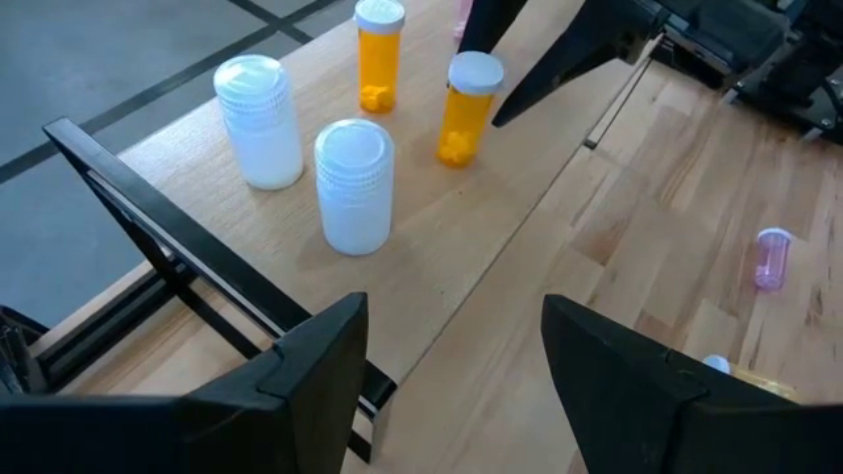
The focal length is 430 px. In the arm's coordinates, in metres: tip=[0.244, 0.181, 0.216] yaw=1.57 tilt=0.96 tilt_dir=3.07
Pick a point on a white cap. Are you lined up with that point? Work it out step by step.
White cap: at (476, 71)
Where the gripper would land, going straight down: (406, 457)
Offset right in the picture ≈ 0.017 m
Offset up in the picture ≈ 0.139 m
Picture right, in the arm's axes = (cos(yaw), sin(yaw)) = (cos(1.57), sin(1.57)) = (0.001, 1.000)
Picture up, in the arm's axes = (-sin(yaw), cos(yaw)) = (-1.000, 0.001)
Move = offset right · picture right + offset up · picture up = 0.017 · (0.001, 1.000) + 0.139 · (-1.000, 0.001) = (-0.139, 0.017) m
Goal = tip + move = (0.244, 0.181) + (-0.139, 0.017) = (0.105, 0.198) m
Length of the move = √((-0.139)² + 0.017²) = 0.140 m
Lined up (within 0.02 m)? 0.140 ≥ 0.02, so no
